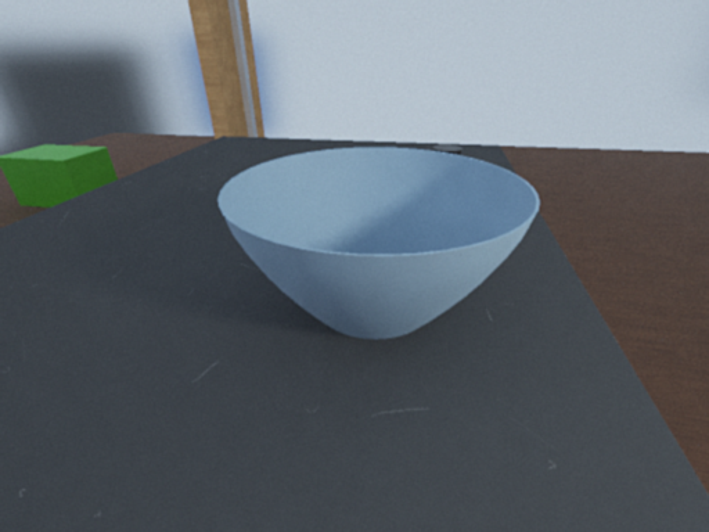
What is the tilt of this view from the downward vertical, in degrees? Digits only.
59
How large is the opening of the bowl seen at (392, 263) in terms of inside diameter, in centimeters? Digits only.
24.0
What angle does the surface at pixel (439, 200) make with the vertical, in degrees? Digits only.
27
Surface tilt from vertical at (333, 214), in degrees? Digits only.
31
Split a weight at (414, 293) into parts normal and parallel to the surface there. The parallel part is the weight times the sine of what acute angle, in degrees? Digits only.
66
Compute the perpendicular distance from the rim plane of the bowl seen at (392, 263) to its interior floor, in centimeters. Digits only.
11.4
